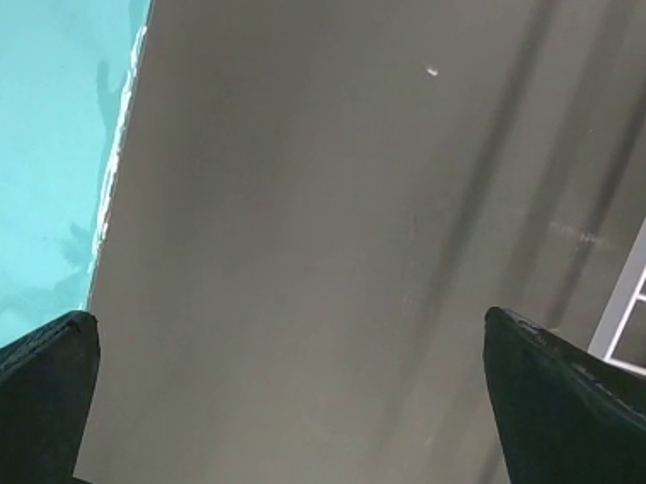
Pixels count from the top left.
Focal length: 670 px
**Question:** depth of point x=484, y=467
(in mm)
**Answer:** 300mm

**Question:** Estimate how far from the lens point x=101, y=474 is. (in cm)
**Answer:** 30.7cm

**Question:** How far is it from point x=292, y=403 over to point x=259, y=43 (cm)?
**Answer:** 15.5cm

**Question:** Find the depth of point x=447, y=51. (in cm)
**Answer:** 26.4cm

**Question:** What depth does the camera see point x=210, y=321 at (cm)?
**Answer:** 29.0cm

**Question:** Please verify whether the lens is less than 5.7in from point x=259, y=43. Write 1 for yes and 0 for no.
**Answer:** 0

